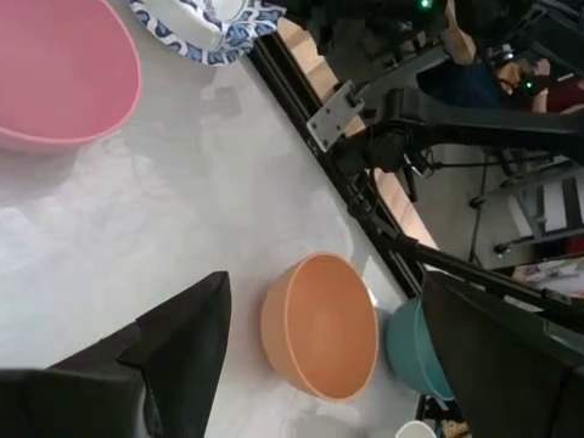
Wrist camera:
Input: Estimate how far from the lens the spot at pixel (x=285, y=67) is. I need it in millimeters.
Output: 579 mm
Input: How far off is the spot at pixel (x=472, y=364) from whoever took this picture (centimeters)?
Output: 8.2 cm
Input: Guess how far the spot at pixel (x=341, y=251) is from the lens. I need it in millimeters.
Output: 590 mm
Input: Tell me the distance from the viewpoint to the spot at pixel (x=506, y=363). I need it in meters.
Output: 0.071 m
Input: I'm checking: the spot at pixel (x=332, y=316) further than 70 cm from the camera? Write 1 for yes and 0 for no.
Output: 0
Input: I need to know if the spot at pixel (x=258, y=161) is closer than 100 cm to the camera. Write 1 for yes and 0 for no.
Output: 1
